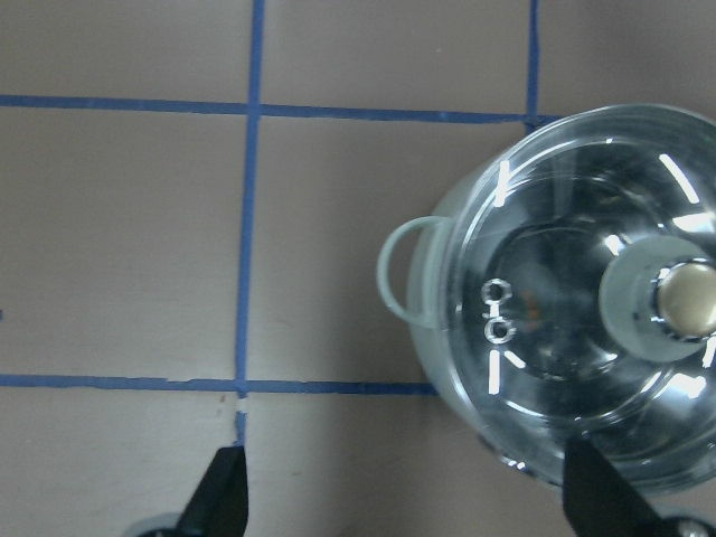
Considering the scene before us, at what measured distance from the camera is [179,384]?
43.9 centimetres

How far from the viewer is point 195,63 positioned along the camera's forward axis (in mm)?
448

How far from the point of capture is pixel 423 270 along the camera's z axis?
333 millimetres

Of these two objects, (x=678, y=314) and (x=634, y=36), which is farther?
(x=634, y=36)

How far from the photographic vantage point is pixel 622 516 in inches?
4.40

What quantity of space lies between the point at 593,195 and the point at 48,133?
1.481 ft

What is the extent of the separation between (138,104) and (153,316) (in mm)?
182

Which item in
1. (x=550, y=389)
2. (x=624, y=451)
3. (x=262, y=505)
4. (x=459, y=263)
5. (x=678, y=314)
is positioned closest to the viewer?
(x=678, y=314)

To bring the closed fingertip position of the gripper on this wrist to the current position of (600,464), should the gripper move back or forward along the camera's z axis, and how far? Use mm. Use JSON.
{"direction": "back", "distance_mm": 33}

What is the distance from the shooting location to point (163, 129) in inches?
17.49

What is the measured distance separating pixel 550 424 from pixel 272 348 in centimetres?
22.8

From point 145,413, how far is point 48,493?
0.345 feet

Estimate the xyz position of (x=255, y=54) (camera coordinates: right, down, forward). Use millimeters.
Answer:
(-93, -186, 450)

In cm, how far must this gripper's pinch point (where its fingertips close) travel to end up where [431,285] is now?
17.4

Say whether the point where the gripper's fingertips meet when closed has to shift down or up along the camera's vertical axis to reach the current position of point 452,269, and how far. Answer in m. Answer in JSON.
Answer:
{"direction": "up", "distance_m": 0.058}

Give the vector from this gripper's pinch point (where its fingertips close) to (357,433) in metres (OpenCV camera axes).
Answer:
(-0.017, 0.084, 0.283)

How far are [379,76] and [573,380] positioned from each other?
29.9 cm

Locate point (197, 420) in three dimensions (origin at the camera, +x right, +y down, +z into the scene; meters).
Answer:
(-0.140, 0.129, 0.439)

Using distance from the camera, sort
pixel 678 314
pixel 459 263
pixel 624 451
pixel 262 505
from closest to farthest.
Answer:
pixel 678 314, pixel 459 263, pixel 624 451, pixel 262 505

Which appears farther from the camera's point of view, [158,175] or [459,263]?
[158,175]

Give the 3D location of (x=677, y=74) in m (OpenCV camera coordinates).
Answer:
(0.282, -0.173, 0.461)

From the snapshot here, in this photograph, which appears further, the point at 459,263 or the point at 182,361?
the point at 182,361

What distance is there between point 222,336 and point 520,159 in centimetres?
27.8

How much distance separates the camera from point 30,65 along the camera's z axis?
1.453ft

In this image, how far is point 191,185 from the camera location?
17.47 inches

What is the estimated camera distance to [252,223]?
1.461ft

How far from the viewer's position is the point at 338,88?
1.480 ft
